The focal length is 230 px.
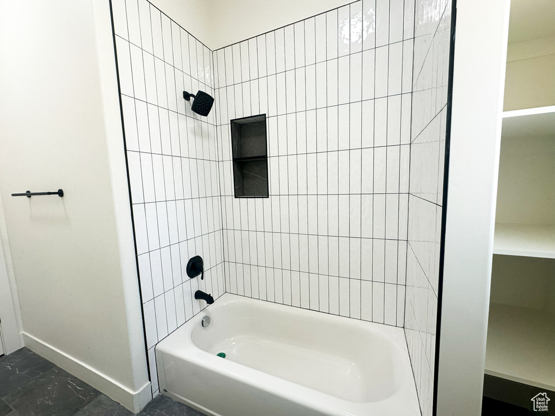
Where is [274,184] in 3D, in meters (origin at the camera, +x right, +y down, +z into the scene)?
(-0.02, -0.17, 1.64)

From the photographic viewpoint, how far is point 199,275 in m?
1.66

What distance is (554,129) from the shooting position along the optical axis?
838mm

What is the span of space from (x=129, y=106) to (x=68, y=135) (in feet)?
1.23

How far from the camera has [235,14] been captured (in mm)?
1625

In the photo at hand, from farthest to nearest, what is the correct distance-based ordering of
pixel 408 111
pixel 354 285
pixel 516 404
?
pixel 354 285 → pixel 408 111 → pixel 516 404

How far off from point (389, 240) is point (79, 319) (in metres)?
1.93

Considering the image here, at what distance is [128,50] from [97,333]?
1.55 metres

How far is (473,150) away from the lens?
571 millimetres

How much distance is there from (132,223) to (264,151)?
100 cm

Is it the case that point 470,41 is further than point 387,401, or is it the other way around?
point 387,401

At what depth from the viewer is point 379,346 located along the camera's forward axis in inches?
53.2

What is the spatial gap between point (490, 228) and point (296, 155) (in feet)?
3.70

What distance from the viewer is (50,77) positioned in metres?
1.20

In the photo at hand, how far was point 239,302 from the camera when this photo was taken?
5.94 feet

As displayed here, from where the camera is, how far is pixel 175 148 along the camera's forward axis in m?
1.42

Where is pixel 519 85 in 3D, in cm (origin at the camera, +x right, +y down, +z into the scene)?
(104, -52, 98)

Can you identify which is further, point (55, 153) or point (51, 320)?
point (51, 320)

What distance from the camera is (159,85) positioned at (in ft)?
4.31

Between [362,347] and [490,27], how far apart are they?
159cm

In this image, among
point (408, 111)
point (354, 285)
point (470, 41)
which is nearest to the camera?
point (470, 41)

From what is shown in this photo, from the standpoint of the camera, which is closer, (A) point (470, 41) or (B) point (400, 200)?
(A) point (470, 41)

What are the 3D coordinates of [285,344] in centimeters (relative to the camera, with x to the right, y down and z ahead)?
(6, 100, 167)
